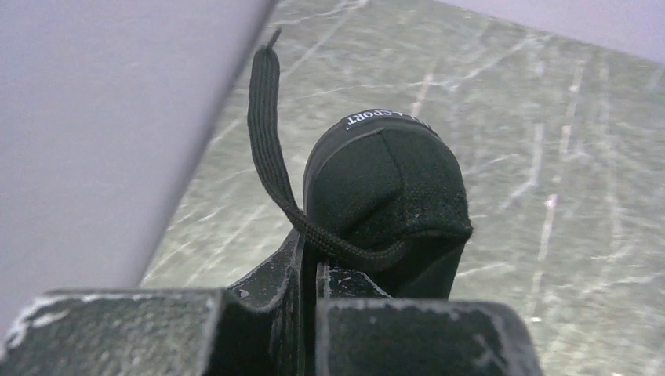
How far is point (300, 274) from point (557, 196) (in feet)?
1.673

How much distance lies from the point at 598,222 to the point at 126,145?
0.622 metres

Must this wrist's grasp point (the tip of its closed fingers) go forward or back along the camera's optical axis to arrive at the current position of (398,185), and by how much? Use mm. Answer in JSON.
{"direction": "back", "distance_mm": 31}

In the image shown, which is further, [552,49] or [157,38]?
[552,49]

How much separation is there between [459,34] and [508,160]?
22.6 centimetres

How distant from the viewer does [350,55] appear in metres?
0.549

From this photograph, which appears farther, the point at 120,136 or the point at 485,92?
the point at 485,92

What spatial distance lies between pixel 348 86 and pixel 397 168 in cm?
44.3

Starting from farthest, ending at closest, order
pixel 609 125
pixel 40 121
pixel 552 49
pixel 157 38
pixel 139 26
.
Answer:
pixel 552 49 > pixel 609 125 > pixel 157 38 > pixel 139 26 > pixel 40 121

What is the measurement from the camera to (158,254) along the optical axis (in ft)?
1.558

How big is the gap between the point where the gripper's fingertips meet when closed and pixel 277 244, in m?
0.337

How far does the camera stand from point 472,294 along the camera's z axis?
450mm

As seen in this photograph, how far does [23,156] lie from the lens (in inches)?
10.85

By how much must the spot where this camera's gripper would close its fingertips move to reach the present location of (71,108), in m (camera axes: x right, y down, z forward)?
(-0.229, -0.092, 0.154)

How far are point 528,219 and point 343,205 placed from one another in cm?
44.8

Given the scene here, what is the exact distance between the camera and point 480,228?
0.472m

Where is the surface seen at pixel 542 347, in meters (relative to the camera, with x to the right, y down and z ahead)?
(0.271, 0.202, 0.430)

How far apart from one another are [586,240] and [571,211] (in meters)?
0.044

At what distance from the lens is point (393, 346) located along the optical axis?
31mm

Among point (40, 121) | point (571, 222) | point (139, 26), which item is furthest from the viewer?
point (571, 222)

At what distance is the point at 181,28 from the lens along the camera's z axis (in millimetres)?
409

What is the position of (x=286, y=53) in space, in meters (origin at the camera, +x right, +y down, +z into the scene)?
(-0.074, -0.224, 0.553)

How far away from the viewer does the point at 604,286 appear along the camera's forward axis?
1.472ft

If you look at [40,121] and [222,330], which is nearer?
[222,330]

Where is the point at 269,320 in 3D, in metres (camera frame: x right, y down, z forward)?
(-0.008, 0.017, 0.045)

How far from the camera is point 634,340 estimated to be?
1.414ft

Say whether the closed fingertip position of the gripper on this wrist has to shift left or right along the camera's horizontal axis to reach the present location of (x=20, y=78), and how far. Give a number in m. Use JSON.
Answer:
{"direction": "left", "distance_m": 0.231}
